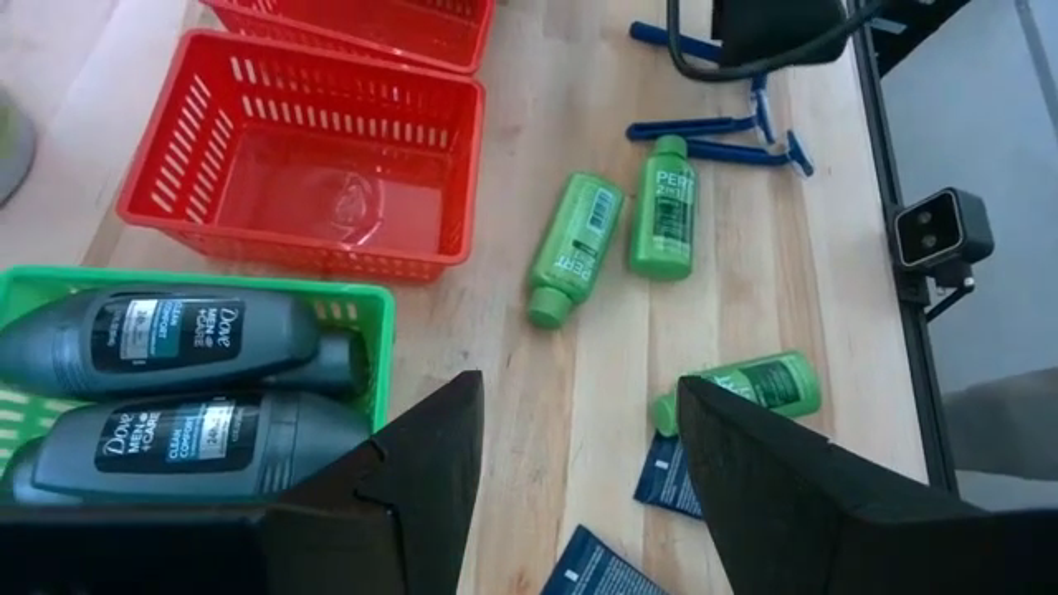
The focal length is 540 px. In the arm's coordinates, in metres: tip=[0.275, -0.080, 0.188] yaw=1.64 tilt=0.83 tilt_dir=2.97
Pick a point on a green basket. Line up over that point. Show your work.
Green basket: at (197, 285)
Where the gripper would land: (464, 492)
Offset right in the image: about -0.122 m
Offset up in the image: about 0.071 m
Image right, in the arm's axes = (cos(yaw), sin(yaw)) = (cos(1.64), sin(1.64)) = (-0.069, 0.998)
Image up, in the arm's axes = (-sin(yaw), cos(yaw)) = (-0.998, -0.069)
Move = offset right * image right + offset up * image up = -0.122 * (-0.069, 0.998) + 0.071 * (-0.998, -0.069) = (-0.062, -0.127) m
Goal = tip + move = (0.275, -0.080) + (-0.062, -0.127) = (0.213, -0.207) m
Distance to move = sqrt((-0.062)^2 + (-0.127)^2) = 0.141 m
Already lined up (within 0.02 m)? 0.141 >= 0.02, so no
